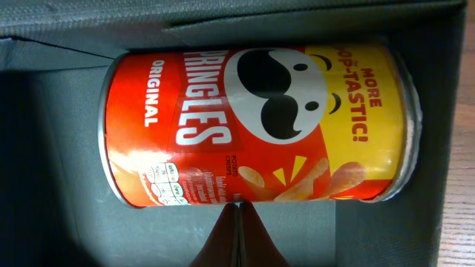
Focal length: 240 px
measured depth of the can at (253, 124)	8.2 centimetres
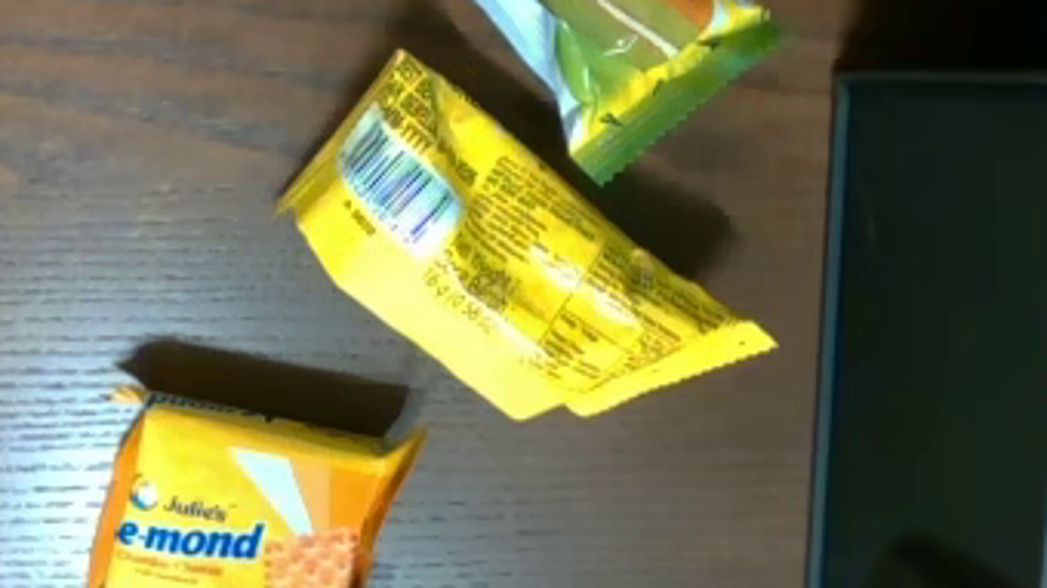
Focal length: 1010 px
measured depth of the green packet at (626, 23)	21.1 centimetres
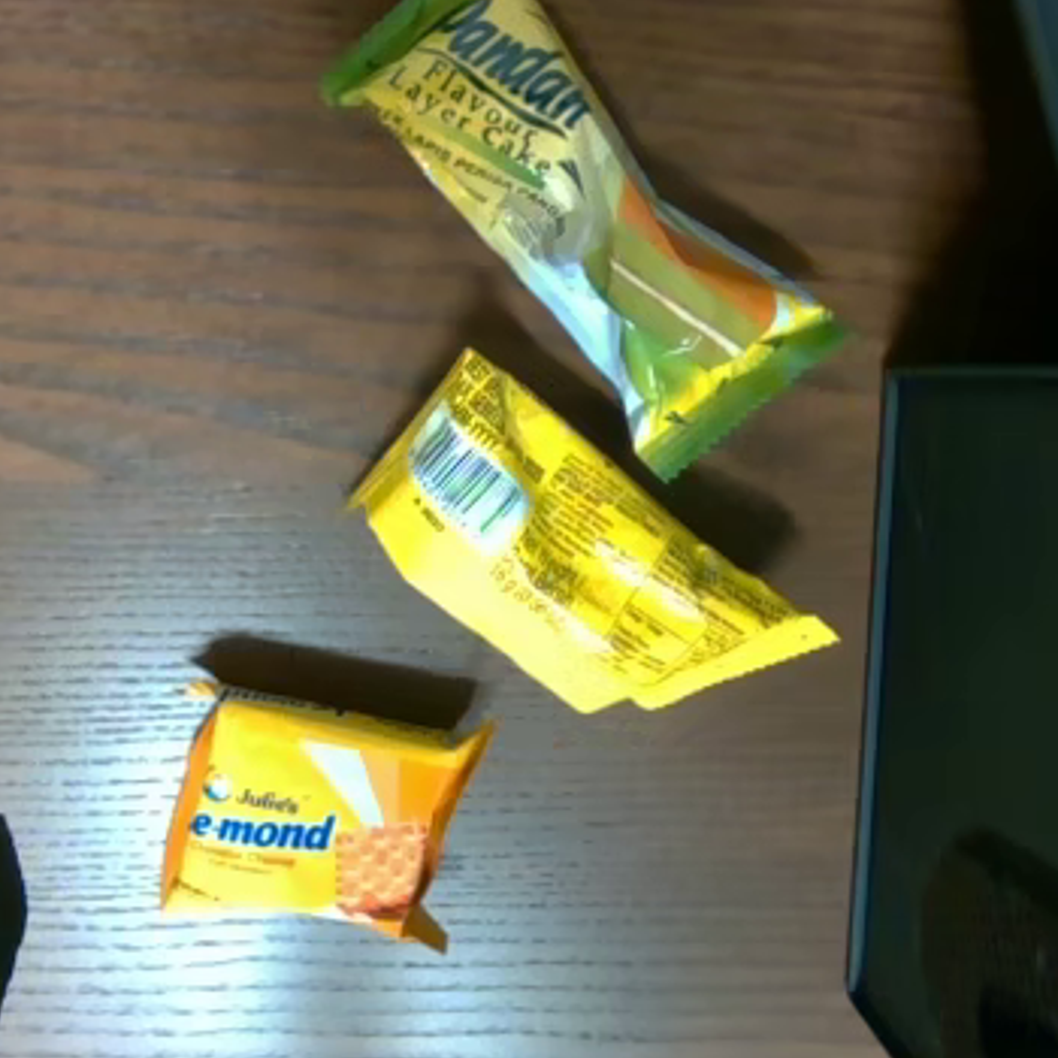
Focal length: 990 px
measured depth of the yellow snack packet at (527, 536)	21.9 centimetres
